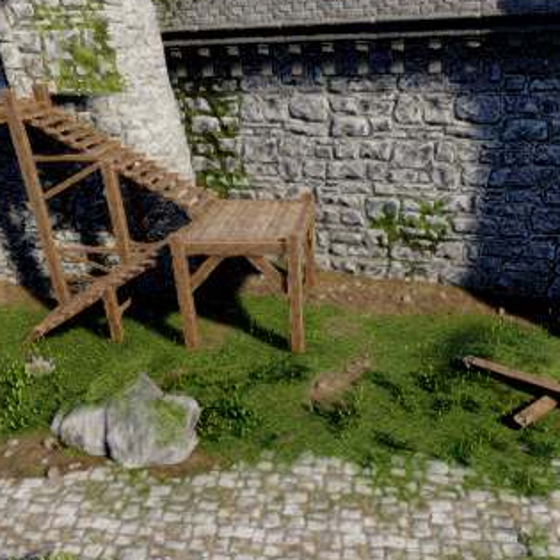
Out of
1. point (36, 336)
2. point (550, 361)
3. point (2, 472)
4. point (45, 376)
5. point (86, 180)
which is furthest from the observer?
point (86, 180)

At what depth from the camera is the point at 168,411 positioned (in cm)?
1219

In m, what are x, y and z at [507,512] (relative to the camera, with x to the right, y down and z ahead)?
(4.26, 4.38, 9.97)

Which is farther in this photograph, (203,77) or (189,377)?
(203,77)

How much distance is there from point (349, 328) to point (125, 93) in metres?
9.42

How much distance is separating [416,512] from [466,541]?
104 centimetres

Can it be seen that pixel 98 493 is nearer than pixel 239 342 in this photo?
Yes

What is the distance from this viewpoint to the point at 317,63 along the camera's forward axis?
17926 mm

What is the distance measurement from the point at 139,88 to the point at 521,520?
15.2m

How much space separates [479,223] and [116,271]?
10909 millimetres

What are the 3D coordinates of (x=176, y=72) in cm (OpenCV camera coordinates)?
(-327, -641, 1962)

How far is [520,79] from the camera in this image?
15946 mm

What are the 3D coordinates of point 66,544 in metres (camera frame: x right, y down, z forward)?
(-3.91, 4.88, 9.85)

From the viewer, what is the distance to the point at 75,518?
10.5 m

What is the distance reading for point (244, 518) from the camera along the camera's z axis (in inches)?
402

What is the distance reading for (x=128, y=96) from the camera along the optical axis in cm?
1774

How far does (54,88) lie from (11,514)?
12.4 meters

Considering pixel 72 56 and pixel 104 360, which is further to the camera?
pixel 72 56

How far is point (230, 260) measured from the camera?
20779mm

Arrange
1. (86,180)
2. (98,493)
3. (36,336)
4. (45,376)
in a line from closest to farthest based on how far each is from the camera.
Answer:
(98,493) → (45,376) → (36,336) → (86,180)

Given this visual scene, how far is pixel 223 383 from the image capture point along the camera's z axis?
47.9 feet

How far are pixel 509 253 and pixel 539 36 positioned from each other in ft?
18.7

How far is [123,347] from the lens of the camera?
16.2 m
